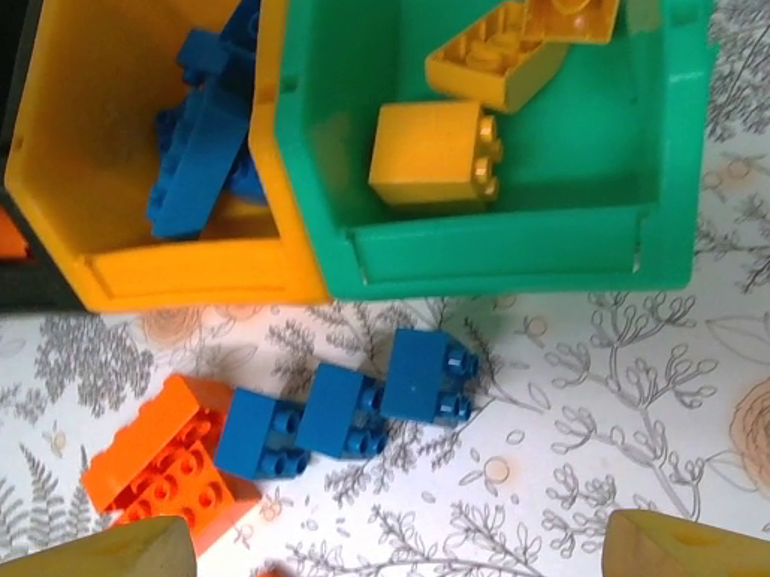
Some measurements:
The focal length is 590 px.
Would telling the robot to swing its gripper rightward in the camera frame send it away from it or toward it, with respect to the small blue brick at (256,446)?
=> Away from it.
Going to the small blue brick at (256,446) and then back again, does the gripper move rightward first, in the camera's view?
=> No.
